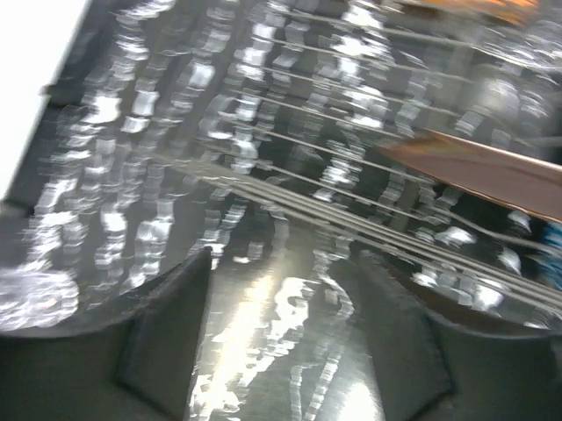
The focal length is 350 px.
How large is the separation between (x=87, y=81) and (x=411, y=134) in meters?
0.396

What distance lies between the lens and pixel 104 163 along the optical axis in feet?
1.309

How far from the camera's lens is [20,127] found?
398 mm

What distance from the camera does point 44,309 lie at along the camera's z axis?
1.269ft

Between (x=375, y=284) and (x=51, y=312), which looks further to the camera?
(x=51, y=312)

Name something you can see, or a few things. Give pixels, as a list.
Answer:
- rack wires (351, 189)

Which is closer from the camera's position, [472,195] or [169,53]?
[472,195]

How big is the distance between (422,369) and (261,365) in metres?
0.258

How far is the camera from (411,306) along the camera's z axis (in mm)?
85

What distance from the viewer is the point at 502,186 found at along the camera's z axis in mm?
167

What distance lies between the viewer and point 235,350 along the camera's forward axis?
31.7 cm

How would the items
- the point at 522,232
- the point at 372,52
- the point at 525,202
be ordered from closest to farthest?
the point at 525,202 → the point at 522,232 → the point at 372,52

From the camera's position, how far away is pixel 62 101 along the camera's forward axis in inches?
16.19

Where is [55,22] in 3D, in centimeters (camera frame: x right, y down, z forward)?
(-27.1, -22.8, 40.4)

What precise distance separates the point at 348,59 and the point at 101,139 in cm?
29.7

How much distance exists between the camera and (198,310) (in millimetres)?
127

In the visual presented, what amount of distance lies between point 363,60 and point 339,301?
22.9cm

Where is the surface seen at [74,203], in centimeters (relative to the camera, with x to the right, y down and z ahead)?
(-24.8, -1.3, 40.2)
